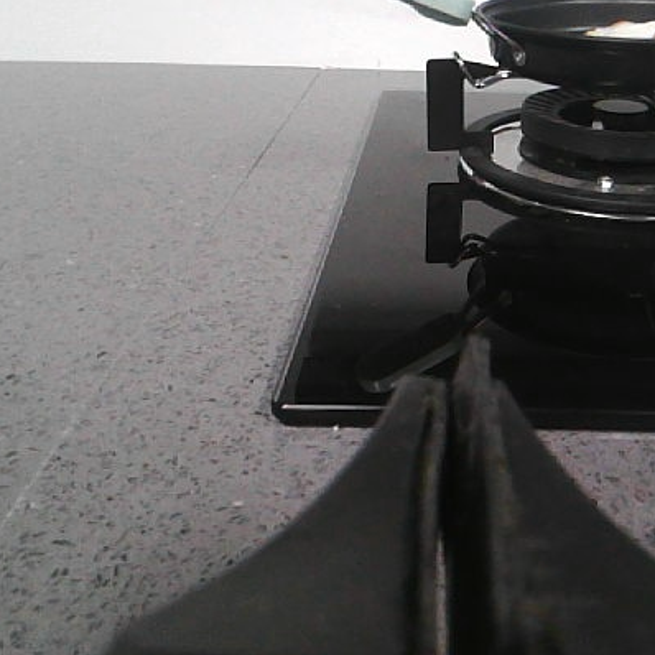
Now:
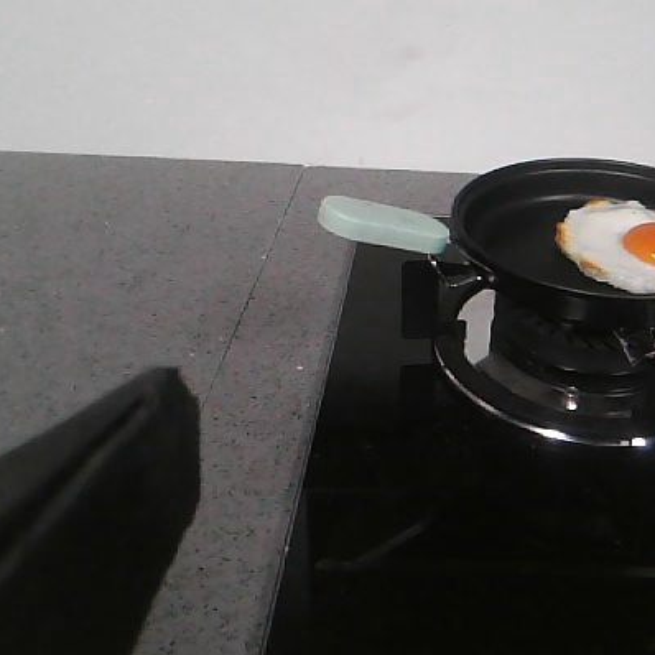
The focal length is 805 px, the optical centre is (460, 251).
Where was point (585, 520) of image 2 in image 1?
[628, 267]
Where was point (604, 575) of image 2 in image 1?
[653, 299]
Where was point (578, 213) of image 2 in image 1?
[607, 27]
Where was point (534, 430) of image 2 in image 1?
[569, 212]
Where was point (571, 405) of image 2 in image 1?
[606, 190]
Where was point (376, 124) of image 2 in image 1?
[391, 21]
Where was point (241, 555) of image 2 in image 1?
[270, 294]
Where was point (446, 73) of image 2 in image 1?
out of view
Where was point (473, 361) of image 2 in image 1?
[502, 166]
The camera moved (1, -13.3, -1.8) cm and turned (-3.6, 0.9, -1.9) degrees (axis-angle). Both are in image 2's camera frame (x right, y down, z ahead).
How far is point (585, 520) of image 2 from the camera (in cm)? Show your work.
Match in image 1: (628, 267)
Lens distortion: small
With the camera's turn undone = (628, 267) rotated by (3.6, -0.9, 1.9) degrees = (615, 222)
Parallax in y = 222 − 520 = -298 px
Pixels from centre = 222 − 251 = -29 px
Depth = (focal length × move down − pixels from centre × move ahead) / parallax = (805 × (-13.3) − (-29) × (-1.8)) / (-298) = (-10706.5 − 52.2) / (-298) = -10758.7 / (-298) = 36.1 cm
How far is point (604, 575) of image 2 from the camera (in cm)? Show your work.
Match in image 1: (653, 299)
Lens distortion: small
With the camera's turn undone = (653, 299) rotated by (3.6, -0.9, 1.9) degrees = (638, 254)
Parallax in y = 254 − 575 = -321 px
Pixels from centre = 254 − 251 = 3 px
Depth = (focal length × move down − pixels from centre × move ahead) / parallax = (805 × (-13.3) − 3 × (-1.8)) / (-321) = (-10706.5 − (-5.4)) / (-321) = -10701.1 / (-321) = 33.3 cm
